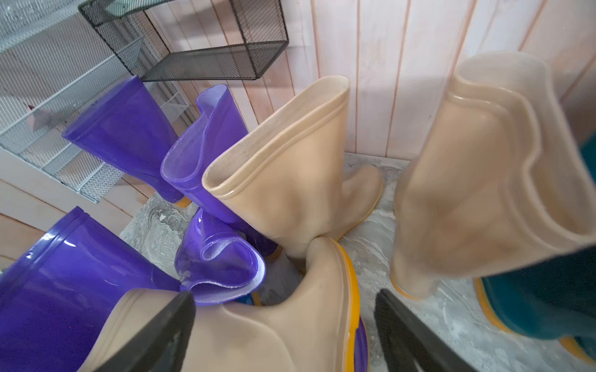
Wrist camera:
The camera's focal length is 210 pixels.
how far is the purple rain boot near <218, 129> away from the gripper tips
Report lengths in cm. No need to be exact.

About 20 cm from the purple rain boot near <218, 129>.

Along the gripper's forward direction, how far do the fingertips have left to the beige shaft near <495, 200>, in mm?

Roughly 57 mm.

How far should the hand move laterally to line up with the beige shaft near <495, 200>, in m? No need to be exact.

I'd say 0.14 m to the right.

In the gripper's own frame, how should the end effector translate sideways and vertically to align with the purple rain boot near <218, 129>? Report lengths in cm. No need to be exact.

In the gripper frame, pointing the fingers straight at the purple rain boot near <218, 129> calls for a shift of 8 cm to the left and 3 cm up.

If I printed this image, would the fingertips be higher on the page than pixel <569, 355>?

Yes.

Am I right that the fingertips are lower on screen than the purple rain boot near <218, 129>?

Yes.

